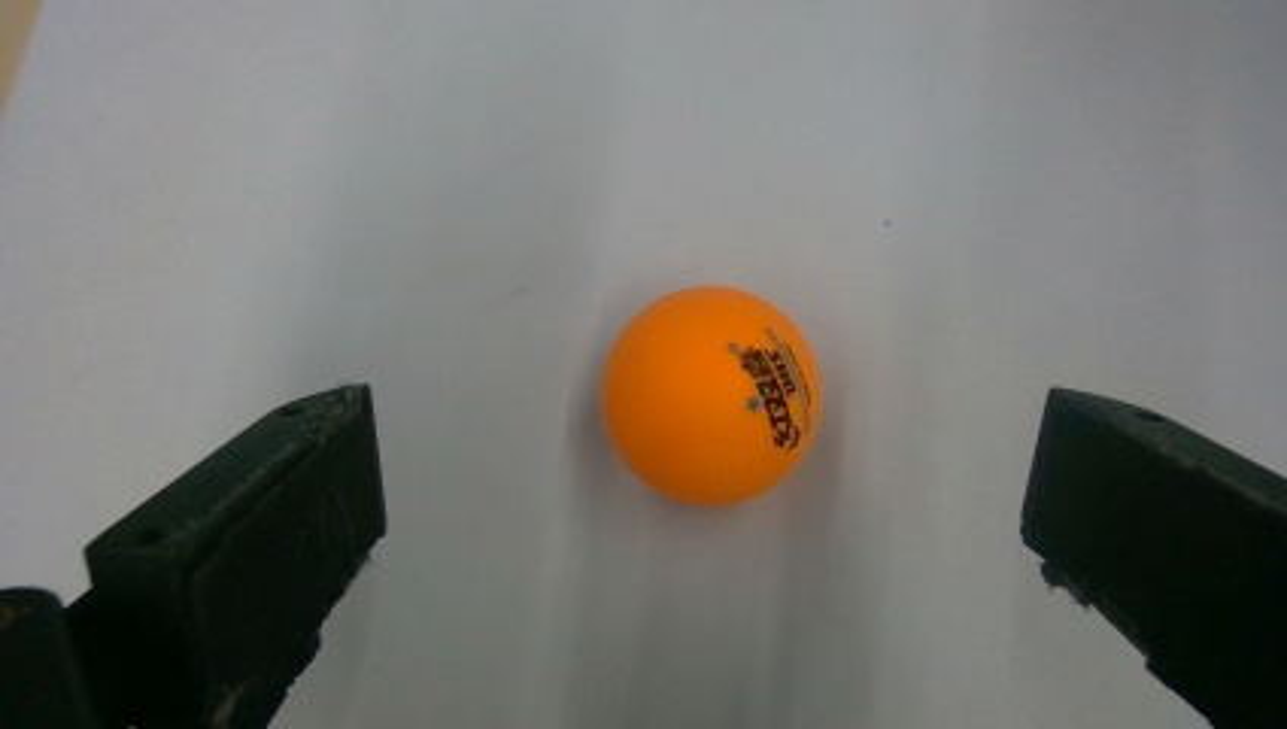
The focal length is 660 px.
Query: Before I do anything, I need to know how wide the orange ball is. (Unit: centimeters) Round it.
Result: 4
